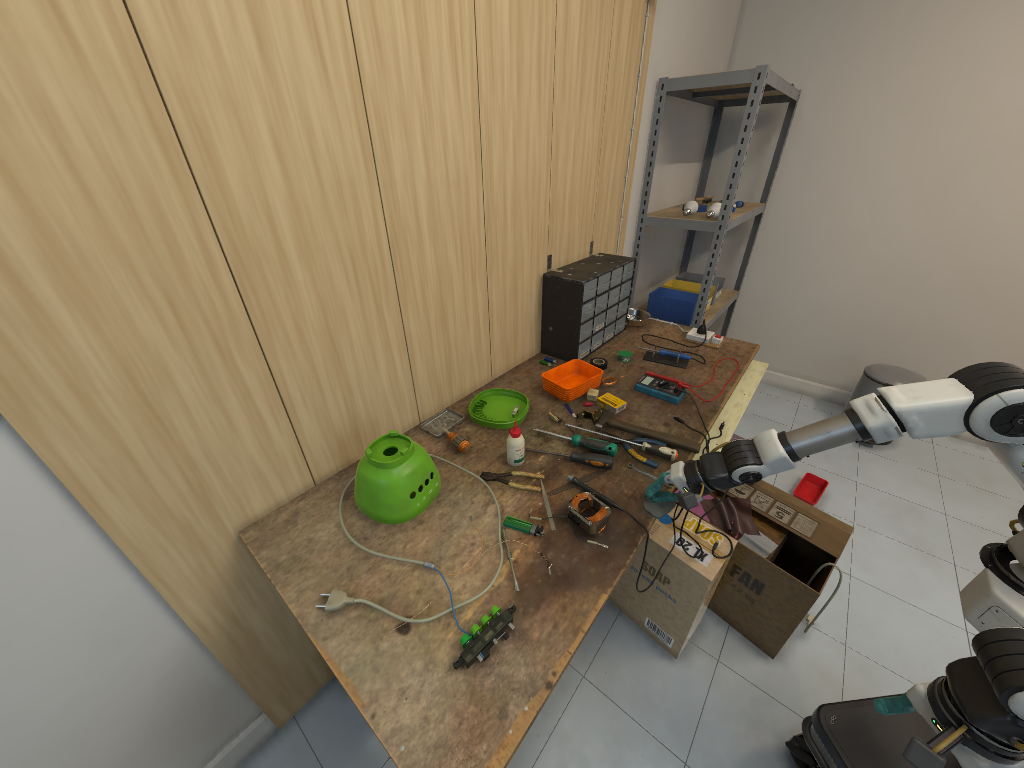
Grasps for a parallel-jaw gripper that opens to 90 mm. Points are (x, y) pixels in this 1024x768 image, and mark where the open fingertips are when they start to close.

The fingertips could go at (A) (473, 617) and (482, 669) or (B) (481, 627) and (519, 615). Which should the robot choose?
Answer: A

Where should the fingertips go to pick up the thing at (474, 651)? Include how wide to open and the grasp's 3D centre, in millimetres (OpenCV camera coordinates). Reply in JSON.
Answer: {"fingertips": [[473, 614], [503, 655]], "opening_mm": 77, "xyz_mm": [-38, 391, 590]}

